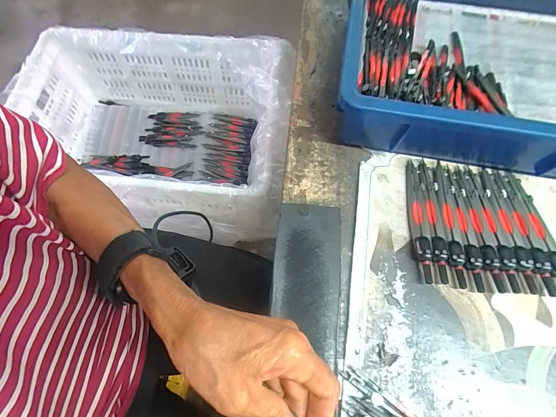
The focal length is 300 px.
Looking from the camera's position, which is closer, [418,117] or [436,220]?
[418,117]

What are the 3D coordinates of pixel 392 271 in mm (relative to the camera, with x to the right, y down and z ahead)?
(106, 59, 285)

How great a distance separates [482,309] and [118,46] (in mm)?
714

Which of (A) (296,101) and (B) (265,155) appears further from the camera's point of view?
(B) (265,155)

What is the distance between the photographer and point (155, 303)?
0.573 ft

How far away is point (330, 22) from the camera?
16.13 inches

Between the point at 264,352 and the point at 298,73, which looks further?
the point at 298,73

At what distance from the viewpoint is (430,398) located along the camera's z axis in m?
0.245

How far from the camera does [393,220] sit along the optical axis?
12.01 inches

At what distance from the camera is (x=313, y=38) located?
15.41 inches

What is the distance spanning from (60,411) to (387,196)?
348 millimetres

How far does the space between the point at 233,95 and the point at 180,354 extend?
0.641m

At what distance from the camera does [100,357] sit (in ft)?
0.825

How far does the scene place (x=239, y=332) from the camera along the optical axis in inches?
6.64

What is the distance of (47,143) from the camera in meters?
0.230

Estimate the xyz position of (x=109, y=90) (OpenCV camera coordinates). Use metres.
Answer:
(-0.402, -0.282, 0.687)

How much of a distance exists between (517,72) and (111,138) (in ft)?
2.450

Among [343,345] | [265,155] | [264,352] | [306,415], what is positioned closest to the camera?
[264,352]

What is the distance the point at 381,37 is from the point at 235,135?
0.392 metres

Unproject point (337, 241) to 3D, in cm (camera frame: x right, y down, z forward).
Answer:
(5.5, 3.1, 28.1)

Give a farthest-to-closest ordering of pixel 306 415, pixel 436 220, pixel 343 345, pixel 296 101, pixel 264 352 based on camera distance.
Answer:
pixel 296 101, pixel 436 220, pixel 343 345, pixel 306 415, pixel 264 352

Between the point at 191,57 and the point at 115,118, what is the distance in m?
0.263

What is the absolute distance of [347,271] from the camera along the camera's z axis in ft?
0.937
